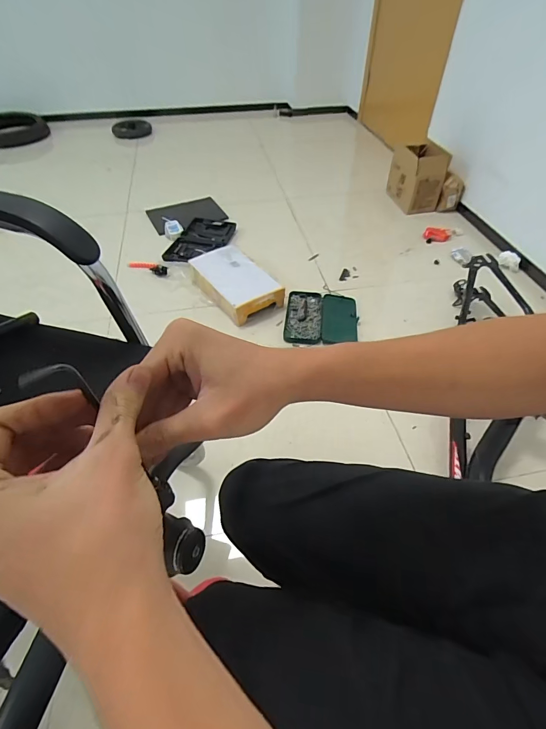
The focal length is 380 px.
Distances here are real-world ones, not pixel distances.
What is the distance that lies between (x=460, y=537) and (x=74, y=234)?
0.551 meters

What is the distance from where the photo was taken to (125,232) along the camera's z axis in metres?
1.616

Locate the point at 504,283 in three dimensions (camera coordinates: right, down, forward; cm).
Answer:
(69.9, -24.6, 115.1)

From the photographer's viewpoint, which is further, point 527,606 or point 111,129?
point 111,129

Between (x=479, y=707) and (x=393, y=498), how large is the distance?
0.156 m

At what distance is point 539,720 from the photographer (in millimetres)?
250

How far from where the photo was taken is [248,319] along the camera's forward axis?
1289 millimetres

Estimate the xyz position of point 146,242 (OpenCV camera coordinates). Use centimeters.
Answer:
(-54.7, -52.5, 163.7)

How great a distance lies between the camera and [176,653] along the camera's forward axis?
13.9 centimetres

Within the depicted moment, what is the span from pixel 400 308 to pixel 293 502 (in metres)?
1.151

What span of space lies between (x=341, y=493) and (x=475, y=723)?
183 mm

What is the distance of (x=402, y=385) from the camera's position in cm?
26.8

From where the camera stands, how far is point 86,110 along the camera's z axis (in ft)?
7.435

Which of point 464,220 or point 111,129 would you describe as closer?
point 464,220

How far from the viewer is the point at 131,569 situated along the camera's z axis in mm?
146

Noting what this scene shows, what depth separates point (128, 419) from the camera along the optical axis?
195mm

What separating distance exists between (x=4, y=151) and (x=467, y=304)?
246.3 centimetres

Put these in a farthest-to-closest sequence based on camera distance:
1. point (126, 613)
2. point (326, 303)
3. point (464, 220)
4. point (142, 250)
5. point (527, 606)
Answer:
point (464, 220), point (142, 250), point (326, 303), point (527, 606), point (126, 613)

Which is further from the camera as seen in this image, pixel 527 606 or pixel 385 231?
pixel 385 231

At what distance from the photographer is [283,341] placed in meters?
1.240

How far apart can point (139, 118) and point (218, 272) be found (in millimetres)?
1624

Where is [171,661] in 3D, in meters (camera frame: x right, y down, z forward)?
(-0.036, 0.105, 0.135)

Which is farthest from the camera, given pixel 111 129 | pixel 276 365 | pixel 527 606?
pixel 111 129
